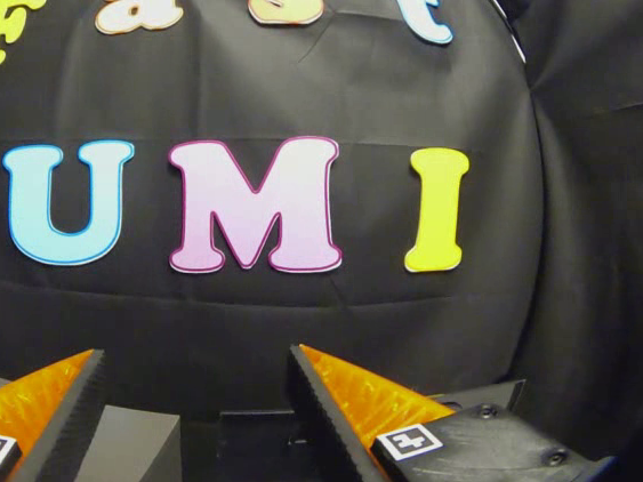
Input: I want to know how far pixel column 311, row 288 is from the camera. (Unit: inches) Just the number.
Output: 30.6
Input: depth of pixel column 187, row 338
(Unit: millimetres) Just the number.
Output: 731
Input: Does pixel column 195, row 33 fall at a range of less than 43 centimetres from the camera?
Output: no
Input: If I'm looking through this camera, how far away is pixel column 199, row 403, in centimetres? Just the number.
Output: 74.7
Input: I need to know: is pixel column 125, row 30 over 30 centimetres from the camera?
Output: yes
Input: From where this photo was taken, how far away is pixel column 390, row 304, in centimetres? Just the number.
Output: 81.9
